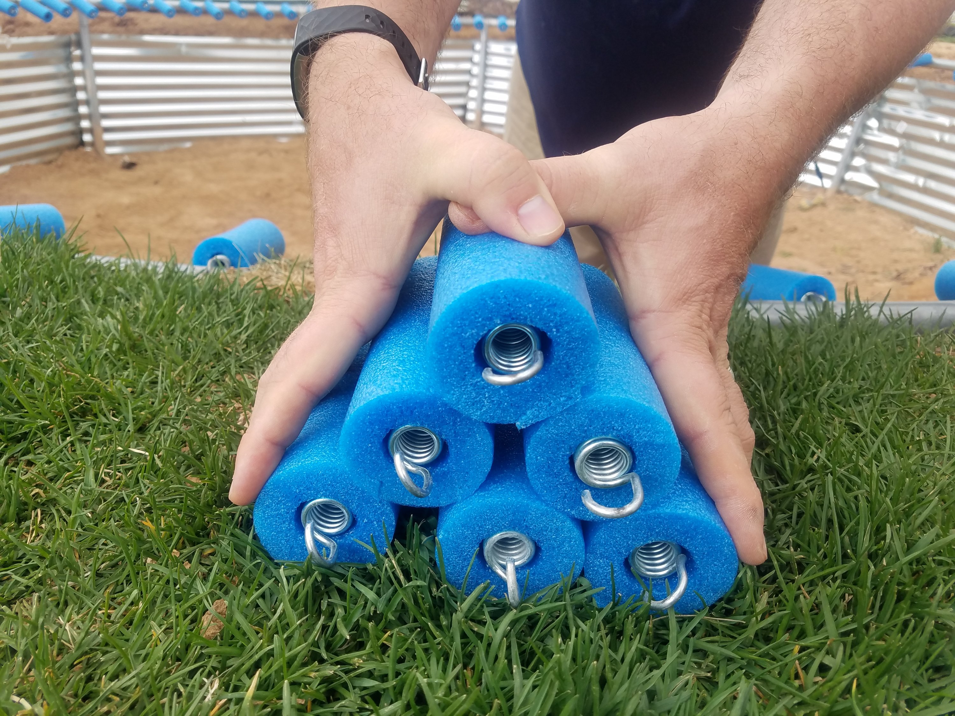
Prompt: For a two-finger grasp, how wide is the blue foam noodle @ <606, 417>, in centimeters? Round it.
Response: 6 centimeters

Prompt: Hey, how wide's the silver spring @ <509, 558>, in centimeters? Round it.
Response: 2 centimeters

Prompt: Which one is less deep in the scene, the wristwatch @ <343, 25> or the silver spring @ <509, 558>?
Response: the silver spring

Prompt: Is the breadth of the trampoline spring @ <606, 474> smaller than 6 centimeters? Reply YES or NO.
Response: YES

